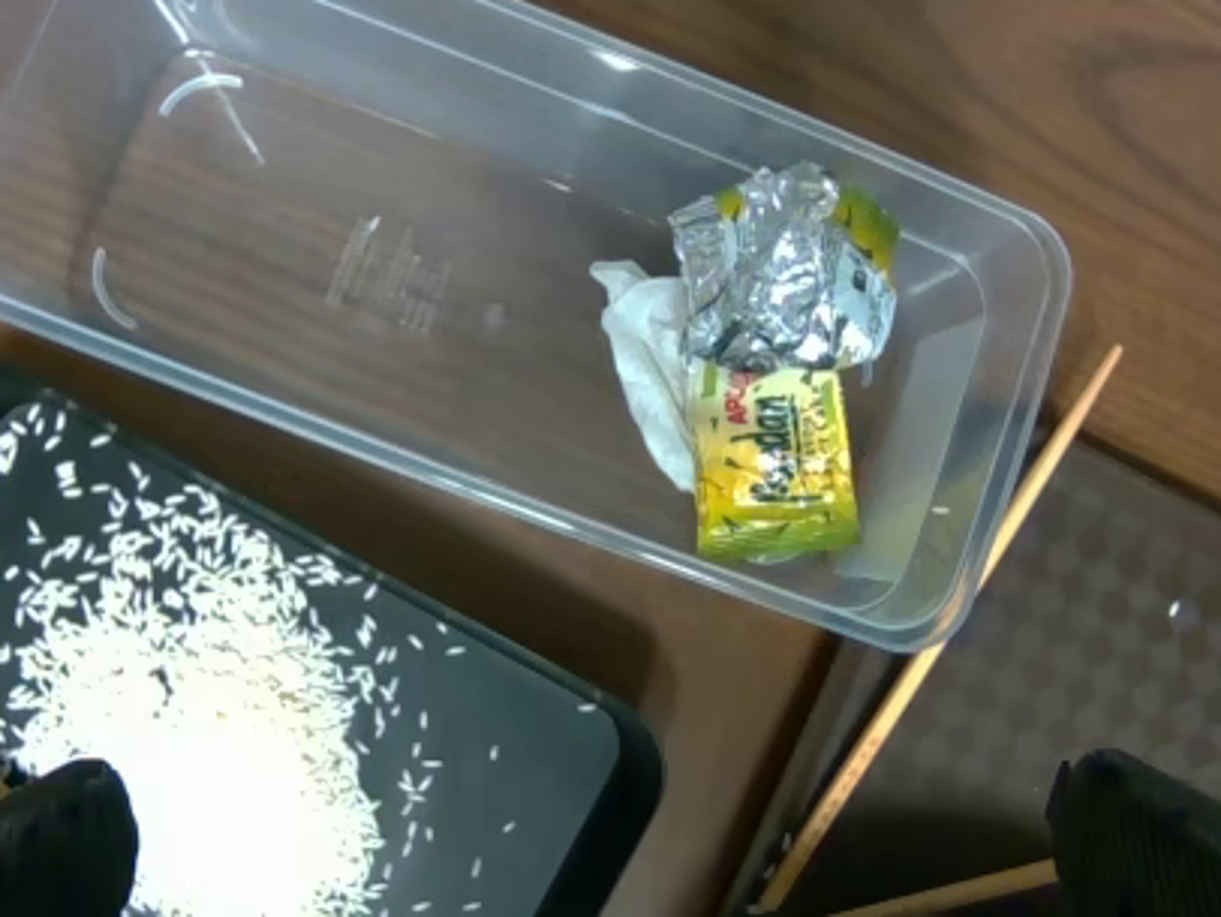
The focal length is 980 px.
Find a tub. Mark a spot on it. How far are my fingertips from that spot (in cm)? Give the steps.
Where the fingertips would meet: pixel (586, 808), depth ≈ 9.5 cm
Tub: pixel (82, 100), depth ≈ 32.1 cm
Ahead = object depth - fingertip depth = 32.1 - 9.5 = 22.6 cm
Right of the fingertips ≈ -16.9 cm
Down from the fingertips ≈ -15.4 cm
Distance = sqrt(ahead^2 + right^2 + down^2) = sqrt(22.6^2 + (-16.9)^2 + (-15.4)^2) = 32.1 cm
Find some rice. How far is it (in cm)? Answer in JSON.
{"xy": [202, 732], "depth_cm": 33.6}
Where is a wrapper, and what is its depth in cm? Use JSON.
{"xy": [777, 404], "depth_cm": 32.8}
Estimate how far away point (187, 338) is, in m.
0.349
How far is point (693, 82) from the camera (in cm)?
27.3
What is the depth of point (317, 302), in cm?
35.4
